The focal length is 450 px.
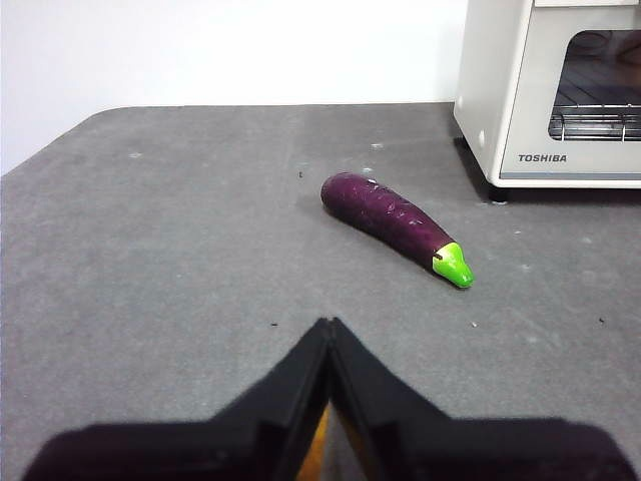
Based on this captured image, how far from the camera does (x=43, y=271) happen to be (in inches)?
14.22

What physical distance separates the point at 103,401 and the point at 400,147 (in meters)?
0.432

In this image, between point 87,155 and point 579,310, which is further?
point 87,155

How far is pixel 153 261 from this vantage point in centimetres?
36.8

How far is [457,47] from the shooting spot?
0.695 meters

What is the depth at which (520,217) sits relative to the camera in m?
0.413

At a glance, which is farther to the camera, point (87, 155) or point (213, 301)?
point (87, 155)

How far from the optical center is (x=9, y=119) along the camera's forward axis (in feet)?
2.406

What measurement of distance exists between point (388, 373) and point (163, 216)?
1.237 feet

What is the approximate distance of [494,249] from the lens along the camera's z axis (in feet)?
1.226

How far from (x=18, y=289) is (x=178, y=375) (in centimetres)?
16.8

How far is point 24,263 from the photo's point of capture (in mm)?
372

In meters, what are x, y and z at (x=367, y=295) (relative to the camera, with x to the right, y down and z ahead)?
(0.028, 0.039, 0.327)

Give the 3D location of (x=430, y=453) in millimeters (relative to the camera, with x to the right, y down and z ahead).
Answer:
(12, 24, 52)

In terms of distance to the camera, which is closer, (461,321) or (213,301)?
(461,321)

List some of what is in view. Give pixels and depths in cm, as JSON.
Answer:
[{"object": "eggplant", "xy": [396, 225], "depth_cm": 35.9}]

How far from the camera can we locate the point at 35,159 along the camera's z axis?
0.561 metres

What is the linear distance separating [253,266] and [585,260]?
0.852ft
